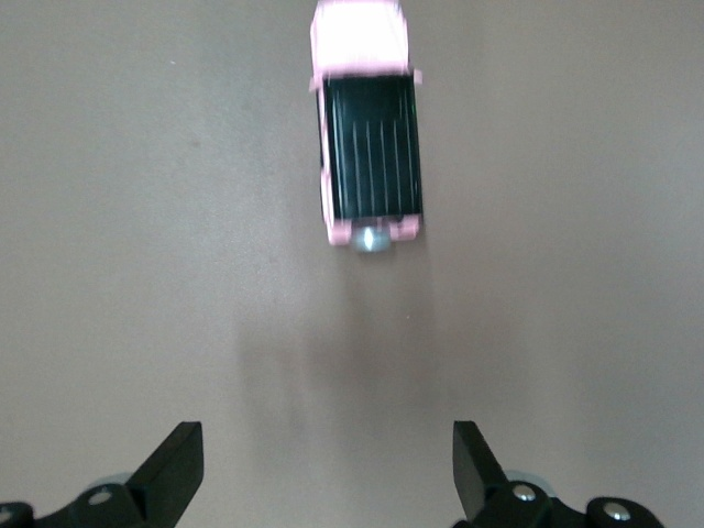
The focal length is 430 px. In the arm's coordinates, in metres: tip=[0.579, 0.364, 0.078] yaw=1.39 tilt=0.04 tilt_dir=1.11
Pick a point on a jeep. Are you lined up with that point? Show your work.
Jeep: pixel (369, 165)
Where the gripper would land: (332, 362)
Offset right in the picture ≈ 0.021 m
Offset up in the picture ≈ 0.108 m
Picture right, in the arm's axes = (cos(yaw), sin(yaw)) = (cos(1.39), sin(1.39)) = (0.180, 0.984)
Picture up, in the arm's axes = (-sin(yaw), cos(yaw)) = (-0.984, 0.180)
Move = offset right × picture right + offset up × picture up = 0.021 × (0.180, 0.984) + 0.108 × (-0.984, 0.180) = (-0.102, 0.040) m
Goal = tip + move = (0.579, 0.364) + (-0.102, 0.040) = (0.477, 0.404) m
Length of the move = √((-0.102)² + 0.040²) = 0.110 m
Lined up (within 0.02 m)? 0.110 ≥ 0.02, so no
